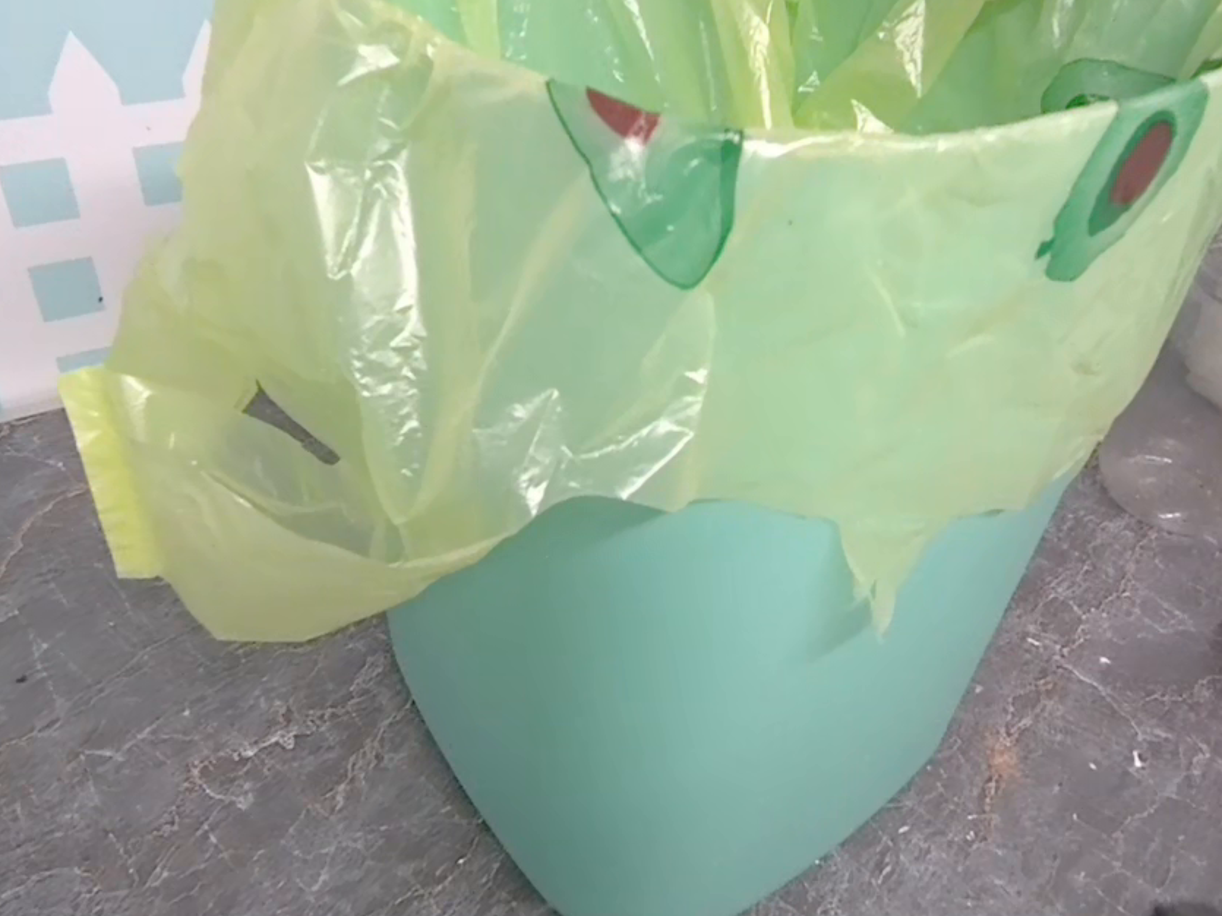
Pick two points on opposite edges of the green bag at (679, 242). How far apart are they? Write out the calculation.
Real size ≈ 22.4 cm
Opposite edges: (159, 244), (1206, 240)
Size in the image = √((1206 − 159)² + (244 − 240)²) = 1047 px
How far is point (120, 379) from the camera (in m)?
0.204
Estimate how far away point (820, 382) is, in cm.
16.5
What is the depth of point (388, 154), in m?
0.167
